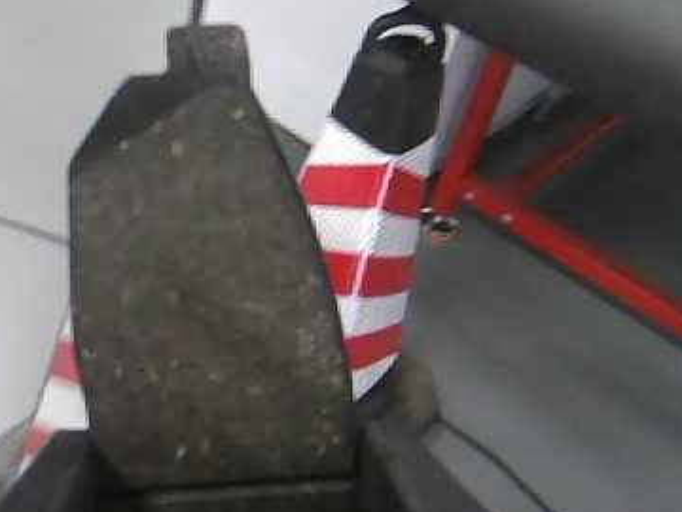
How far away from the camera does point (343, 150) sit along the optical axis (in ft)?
3.733

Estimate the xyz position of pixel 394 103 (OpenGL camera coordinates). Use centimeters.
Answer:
(6.1, 17.4, -108.0)

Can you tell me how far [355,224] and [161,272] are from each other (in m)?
1.044

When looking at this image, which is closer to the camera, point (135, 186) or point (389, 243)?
point (135, 186)

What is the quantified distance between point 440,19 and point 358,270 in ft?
1.135

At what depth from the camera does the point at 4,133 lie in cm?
180.5

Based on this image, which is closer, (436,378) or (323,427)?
(323,427)

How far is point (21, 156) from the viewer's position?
1.761 meters

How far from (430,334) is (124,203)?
1562mm

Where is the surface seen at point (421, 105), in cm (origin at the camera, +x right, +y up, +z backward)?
(9.2, 17.5, -110.5)

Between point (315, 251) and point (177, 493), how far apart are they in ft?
0.123

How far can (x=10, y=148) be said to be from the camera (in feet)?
5.819

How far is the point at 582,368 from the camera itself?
5.559 feet

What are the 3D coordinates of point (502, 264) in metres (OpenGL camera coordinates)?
(0.311, -0.017, -1.867)

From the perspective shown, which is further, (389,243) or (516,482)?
(516,482)

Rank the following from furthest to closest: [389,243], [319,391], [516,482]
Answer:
1. [516,482]
2. [389,243]
3. [319,391]

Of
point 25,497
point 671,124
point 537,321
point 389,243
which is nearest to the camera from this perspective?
point 25,497

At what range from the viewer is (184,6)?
2.362 metres

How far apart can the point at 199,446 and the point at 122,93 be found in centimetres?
5.7

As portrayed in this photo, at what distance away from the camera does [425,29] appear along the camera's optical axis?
107.5 centimetres

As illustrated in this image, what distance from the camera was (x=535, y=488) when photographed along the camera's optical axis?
57.84 inches

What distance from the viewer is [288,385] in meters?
0.121

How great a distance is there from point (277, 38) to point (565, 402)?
84.3 centimetres
